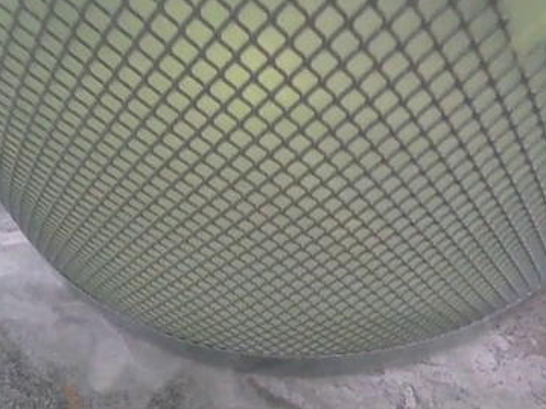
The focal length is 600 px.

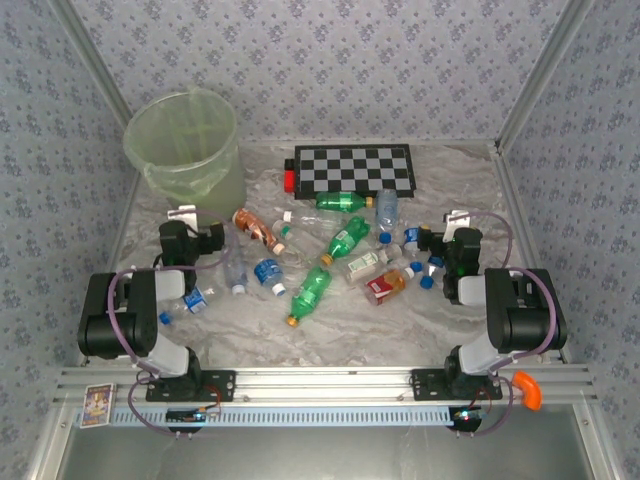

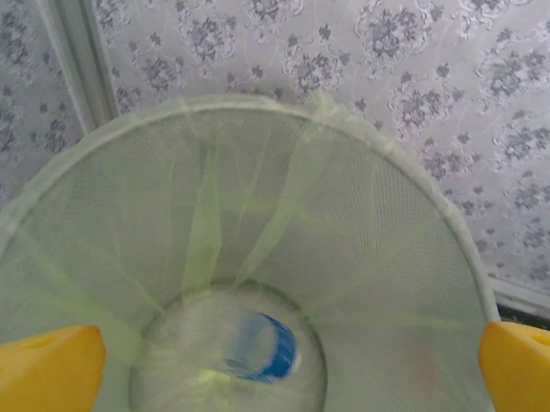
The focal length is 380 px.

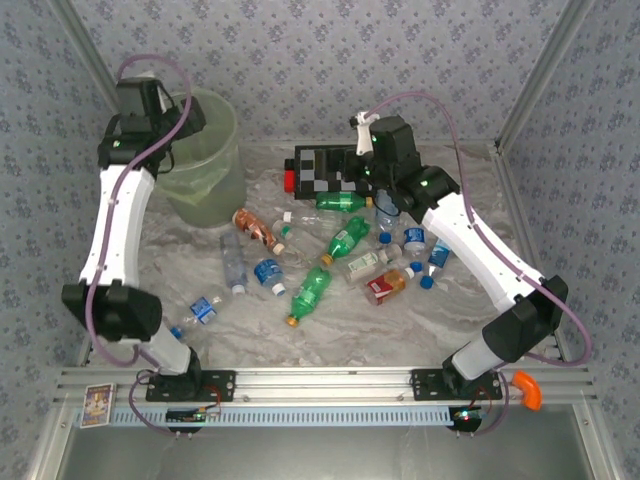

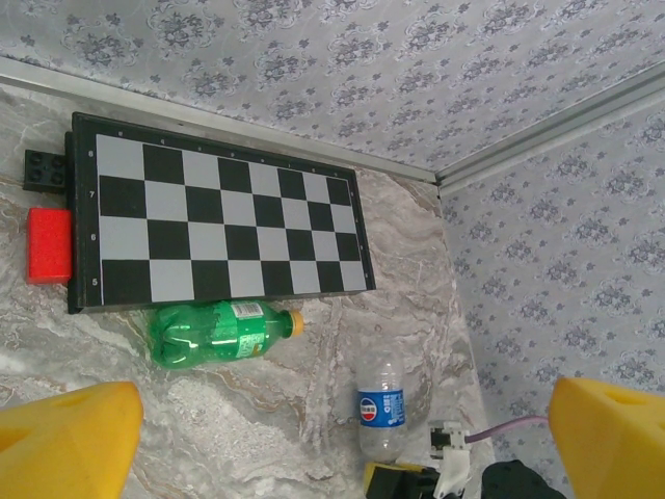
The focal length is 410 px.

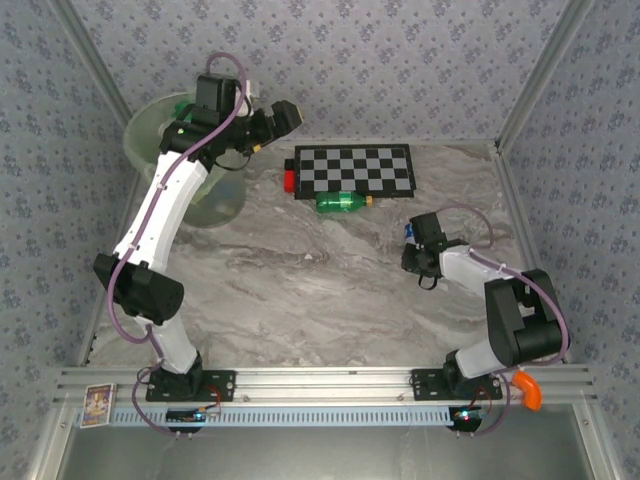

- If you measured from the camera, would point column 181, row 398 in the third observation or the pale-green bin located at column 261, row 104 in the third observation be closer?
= pale-green bin located at column 261, row 104 in the third observation
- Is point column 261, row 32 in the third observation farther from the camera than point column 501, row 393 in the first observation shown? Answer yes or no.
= yes
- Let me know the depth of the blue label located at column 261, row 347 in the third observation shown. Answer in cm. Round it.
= 43
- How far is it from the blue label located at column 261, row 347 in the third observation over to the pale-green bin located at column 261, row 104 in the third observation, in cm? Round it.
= 29
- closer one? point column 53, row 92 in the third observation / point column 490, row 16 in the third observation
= point column 490, row 16 in the third observation
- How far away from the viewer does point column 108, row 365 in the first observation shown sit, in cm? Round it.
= 17
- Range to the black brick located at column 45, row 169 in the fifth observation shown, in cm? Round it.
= 36
